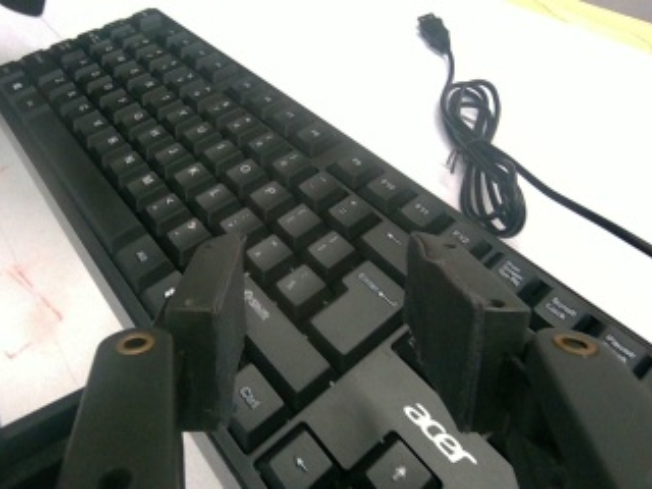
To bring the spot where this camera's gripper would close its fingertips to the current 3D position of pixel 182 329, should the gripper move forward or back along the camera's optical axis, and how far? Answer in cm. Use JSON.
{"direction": "back", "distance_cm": 4.1}

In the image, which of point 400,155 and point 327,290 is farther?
point 400,155

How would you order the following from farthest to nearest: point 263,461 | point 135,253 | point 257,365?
point 135,253
point 257,365
point 263,461

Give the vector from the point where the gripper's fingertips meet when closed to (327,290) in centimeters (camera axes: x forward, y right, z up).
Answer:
(4.7, 0.1, -1.0)

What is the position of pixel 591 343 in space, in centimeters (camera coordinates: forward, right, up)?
(7.2, 4.1, -1.5)

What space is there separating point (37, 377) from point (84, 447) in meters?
0.132

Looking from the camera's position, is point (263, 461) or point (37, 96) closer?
point (263, 461)

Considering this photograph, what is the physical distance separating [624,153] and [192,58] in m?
0.244

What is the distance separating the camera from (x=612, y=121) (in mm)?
265

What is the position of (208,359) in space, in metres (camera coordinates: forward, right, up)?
(0.073, -0.020, -0.019)

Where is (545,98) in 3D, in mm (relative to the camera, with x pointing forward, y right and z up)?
(278, 131, 88)

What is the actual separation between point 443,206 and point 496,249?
2.7 cm

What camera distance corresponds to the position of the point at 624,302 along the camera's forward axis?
0.608ft

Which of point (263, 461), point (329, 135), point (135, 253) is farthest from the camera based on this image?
point (329, 135)

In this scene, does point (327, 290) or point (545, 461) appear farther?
point (327, 290)

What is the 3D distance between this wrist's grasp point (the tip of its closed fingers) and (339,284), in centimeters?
4.9

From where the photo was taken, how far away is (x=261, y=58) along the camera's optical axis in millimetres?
298

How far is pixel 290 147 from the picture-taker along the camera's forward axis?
208mm

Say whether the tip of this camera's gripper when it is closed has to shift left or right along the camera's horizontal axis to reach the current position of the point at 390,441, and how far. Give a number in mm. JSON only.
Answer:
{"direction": "right", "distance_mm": 20}

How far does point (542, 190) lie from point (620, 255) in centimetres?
5.1

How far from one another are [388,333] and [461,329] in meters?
0.074

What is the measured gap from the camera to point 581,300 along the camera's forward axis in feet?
0.526

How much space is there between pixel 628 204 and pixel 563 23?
0.629ft

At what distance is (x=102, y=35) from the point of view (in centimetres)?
27.8

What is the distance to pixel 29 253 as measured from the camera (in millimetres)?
188

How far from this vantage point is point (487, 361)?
77mm

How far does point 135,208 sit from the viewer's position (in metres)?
0.186
